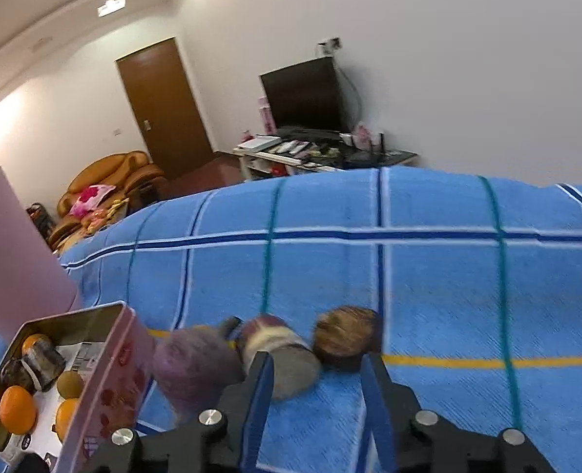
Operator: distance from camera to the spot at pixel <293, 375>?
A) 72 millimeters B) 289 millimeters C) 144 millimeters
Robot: C) 144 millimeters
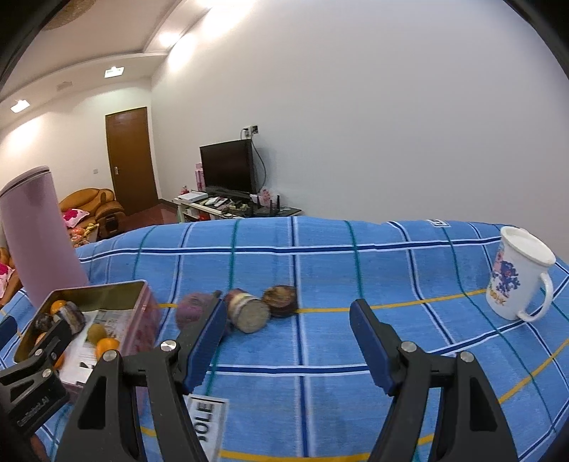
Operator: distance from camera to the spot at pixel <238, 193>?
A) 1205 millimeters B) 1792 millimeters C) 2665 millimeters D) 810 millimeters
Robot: B) 1792 millimeters
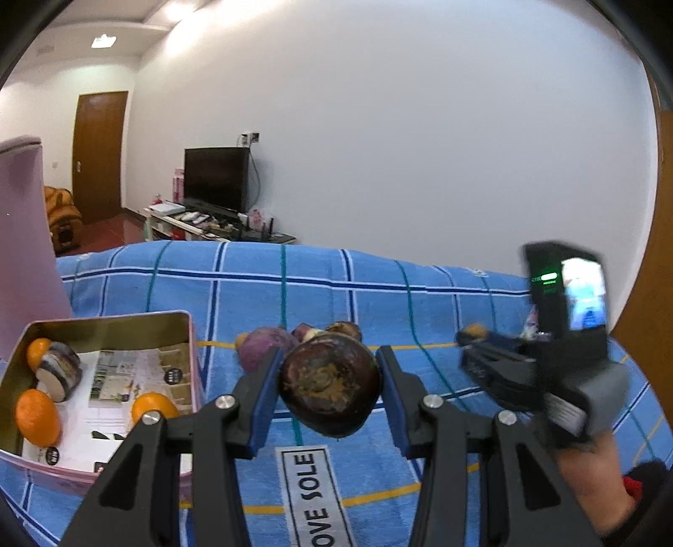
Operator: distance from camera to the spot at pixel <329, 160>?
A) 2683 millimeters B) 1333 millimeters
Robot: B) 1333 millimeters
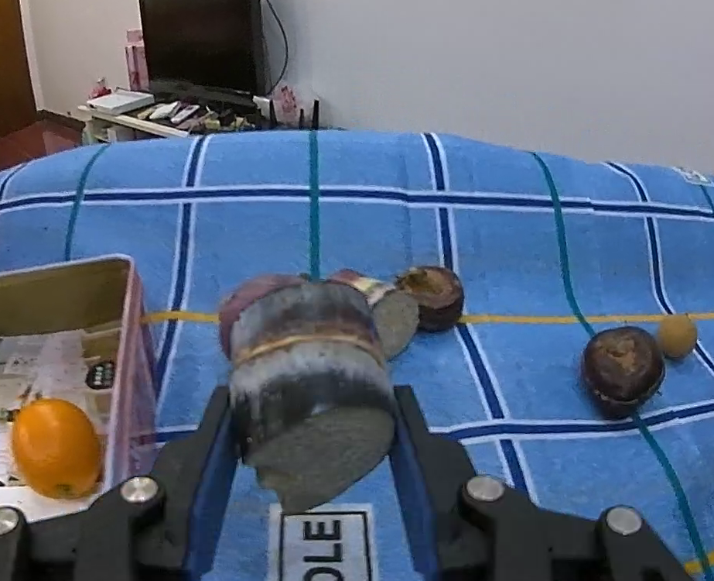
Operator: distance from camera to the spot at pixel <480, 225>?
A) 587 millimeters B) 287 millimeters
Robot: B) 287 millimeters
